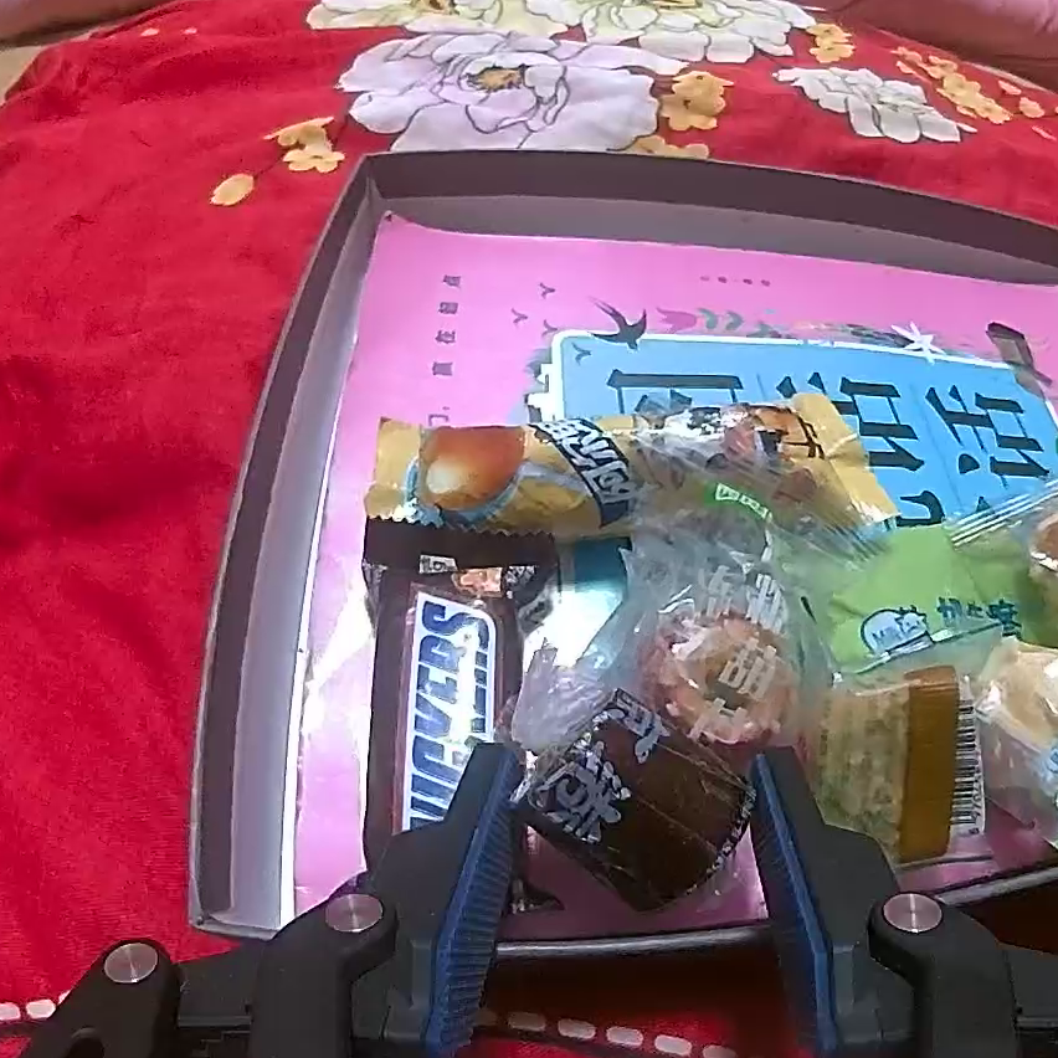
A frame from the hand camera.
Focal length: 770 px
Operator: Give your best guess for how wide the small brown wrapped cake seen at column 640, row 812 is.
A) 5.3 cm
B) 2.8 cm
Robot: B
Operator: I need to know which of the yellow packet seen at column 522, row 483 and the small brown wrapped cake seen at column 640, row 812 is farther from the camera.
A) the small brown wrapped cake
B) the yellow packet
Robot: B
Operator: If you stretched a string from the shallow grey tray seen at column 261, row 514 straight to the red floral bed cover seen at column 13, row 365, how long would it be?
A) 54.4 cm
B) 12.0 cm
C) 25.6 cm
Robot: B
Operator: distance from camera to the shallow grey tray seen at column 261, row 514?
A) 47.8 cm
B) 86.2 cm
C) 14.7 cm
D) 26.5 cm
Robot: C
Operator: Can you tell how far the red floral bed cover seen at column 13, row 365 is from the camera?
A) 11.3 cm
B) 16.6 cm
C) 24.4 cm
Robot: B
